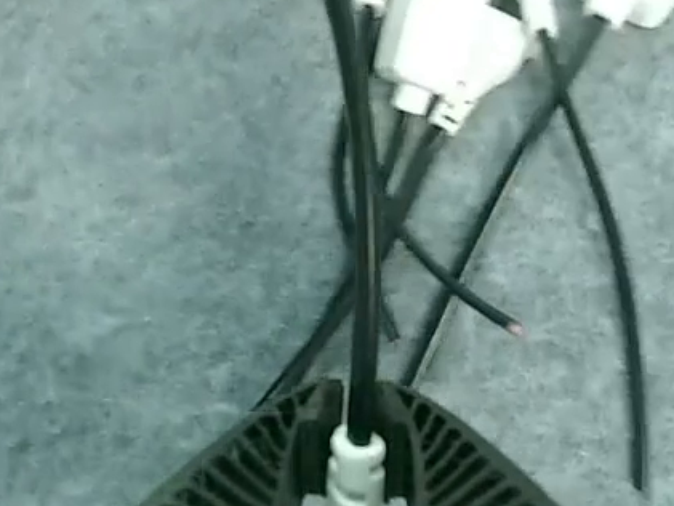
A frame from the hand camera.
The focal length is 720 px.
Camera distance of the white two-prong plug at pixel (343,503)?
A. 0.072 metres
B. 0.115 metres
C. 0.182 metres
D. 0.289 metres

B

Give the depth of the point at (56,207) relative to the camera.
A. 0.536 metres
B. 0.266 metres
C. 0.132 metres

B

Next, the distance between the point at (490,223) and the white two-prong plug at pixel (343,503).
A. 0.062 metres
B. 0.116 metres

B

